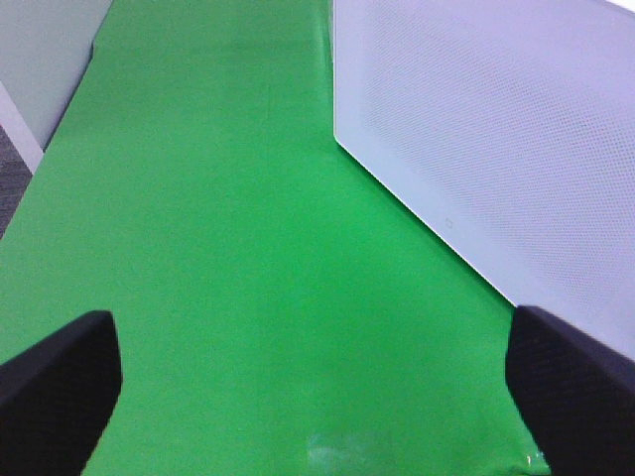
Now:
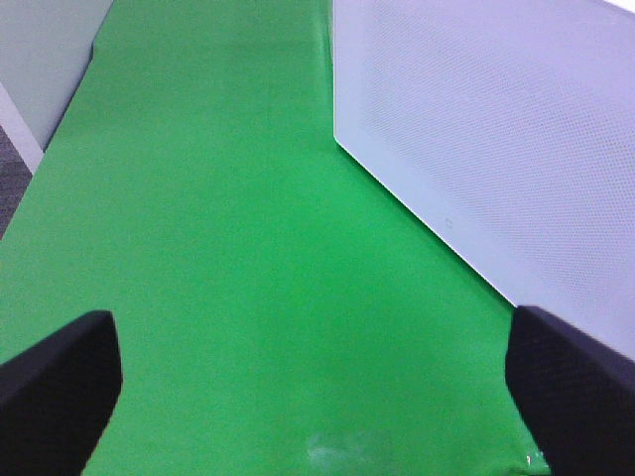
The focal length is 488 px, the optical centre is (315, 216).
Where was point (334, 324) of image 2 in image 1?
[334, 325]
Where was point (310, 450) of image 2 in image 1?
[309, 450]
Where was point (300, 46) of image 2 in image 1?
[300, 45]
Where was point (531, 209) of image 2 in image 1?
[531, 209]
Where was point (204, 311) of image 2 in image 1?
[204, 312]
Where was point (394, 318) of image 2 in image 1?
[394, 319]
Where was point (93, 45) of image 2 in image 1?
[93, 44]
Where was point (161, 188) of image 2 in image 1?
[160, 188]
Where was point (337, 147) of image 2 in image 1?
[338, 147]
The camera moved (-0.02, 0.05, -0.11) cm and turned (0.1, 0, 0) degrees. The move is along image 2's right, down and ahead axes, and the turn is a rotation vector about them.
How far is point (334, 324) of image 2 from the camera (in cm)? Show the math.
Same point in image 1: (334, 325)
Lens distortion: small
With the camera's turn undone = (334, 325) rotated by (-0.1, 0, 0) degrees = (334, 326)
Shift in y = 326 - 324 = 2 px, too small to triangulate
Depth by eye ~ 40.7 cm
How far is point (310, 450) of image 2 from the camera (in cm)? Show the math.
Same point in image 1: (309, 450)
Lens distortion: small
With the camera's turn undone = (309, 450) rotated by (-0.1, 0, 0) degrees = (309, 451)
Shift in x = 309 - 310 = -1 px, too small to triangulate
Depth by eye ~ 34.1 cm
